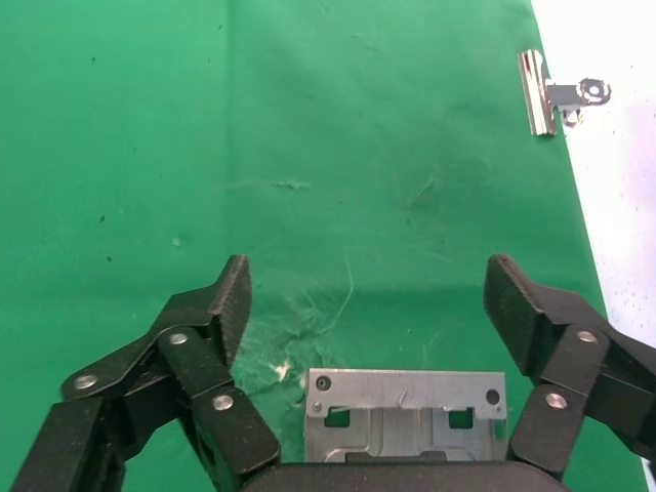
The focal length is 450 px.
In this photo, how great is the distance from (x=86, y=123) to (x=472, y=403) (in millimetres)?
293

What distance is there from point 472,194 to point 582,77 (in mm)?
147

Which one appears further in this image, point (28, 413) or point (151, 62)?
point (151, 62)

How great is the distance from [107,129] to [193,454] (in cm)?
20.8

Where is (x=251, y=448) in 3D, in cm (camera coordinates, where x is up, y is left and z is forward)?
(-3.4, 1.3, 7.5)

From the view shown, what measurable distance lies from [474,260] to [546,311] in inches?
7.17

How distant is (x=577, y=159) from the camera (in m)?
0.322

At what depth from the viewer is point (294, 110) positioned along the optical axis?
312 mm

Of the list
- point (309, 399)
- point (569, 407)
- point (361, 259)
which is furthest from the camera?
point (361, 259)

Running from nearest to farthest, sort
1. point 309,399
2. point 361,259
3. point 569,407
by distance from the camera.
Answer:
point 569,407
point 309,399
point 361,259

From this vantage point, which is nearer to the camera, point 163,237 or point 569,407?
point 569,407

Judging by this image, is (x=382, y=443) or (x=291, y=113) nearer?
(x=382, y=443)

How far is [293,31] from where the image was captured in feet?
1.093

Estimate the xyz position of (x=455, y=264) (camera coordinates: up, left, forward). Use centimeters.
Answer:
(-1.2, -8.3, 28.9)

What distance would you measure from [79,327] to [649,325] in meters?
0.358

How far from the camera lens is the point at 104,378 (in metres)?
0.096

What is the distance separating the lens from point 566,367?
0.090 meters

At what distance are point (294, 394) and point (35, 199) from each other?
0.196 meters

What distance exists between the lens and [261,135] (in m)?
0.304

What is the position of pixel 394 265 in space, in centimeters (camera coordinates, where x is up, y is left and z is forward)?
(-1.3, -4.2, 28.5)

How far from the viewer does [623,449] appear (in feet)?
0.861

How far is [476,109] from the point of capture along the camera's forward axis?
0.326 m

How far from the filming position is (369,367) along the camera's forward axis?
0.265m
